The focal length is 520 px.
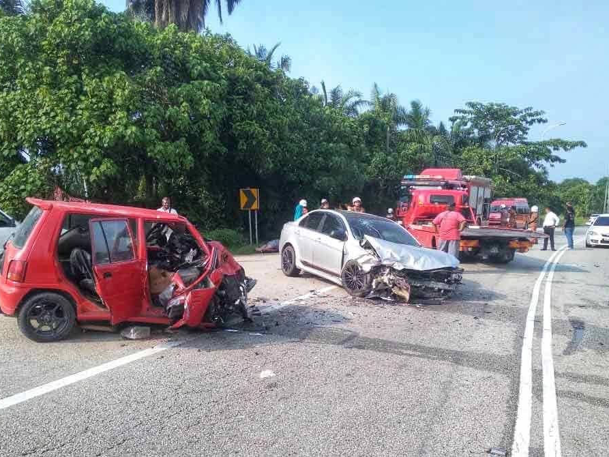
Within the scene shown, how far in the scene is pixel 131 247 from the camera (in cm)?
616

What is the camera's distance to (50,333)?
235 inches

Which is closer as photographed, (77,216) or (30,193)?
(77,216)

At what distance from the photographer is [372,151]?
2979 centimetres

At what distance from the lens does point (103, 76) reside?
14320 millimetres

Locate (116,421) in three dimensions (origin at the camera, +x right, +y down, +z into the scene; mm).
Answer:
(-1480, 1519, 4016)

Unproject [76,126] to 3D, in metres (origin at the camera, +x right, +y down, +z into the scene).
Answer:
(-5.96, -2.66, 13.30)

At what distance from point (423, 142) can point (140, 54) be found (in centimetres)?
2265

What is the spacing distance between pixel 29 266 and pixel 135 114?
9.78 meters

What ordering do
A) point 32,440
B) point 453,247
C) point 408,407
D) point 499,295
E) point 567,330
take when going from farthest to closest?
point 453,247, point 499,295, point 567,330, point 408,407, point 32,440

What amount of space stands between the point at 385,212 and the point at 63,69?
70.2 feet

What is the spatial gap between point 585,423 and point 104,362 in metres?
4.54

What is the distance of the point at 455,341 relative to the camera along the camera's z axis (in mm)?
6665

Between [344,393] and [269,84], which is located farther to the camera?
[269,84]

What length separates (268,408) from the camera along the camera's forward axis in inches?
172

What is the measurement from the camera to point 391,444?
3.80 m

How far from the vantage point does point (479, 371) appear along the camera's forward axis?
18.0 feet

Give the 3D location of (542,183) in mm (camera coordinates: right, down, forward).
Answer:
(20314, -3876, 44633)

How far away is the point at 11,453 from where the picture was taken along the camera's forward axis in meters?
3.47

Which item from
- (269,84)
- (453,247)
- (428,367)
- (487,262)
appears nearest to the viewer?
(428,367)

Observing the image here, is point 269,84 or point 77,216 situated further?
point 269,84

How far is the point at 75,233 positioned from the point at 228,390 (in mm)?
3043

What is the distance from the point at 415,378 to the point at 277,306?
11.8 ft
